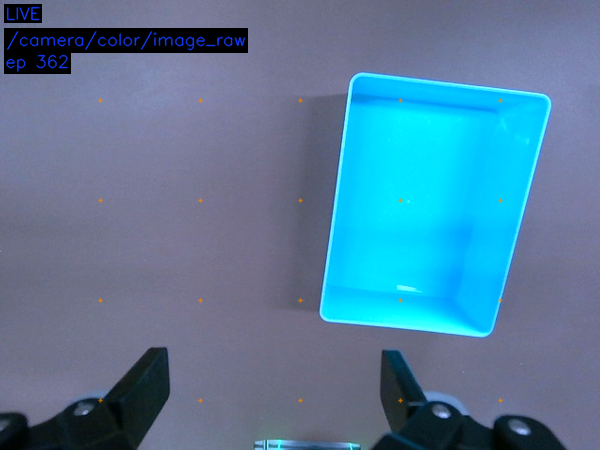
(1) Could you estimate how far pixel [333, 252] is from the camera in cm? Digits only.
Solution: 57.7
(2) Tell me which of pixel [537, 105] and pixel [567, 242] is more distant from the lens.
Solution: pixel [567, 242]
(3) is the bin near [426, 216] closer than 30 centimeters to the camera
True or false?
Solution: False
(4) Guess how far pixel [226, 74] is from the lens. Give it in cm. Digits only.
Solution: 51.2
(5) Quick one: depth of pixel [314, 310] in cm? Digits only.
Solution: 59.7
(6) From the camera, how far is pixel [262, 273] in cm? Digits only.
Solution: 58.3
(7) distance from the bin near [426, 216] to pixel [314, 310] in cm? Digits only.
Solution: 23.4
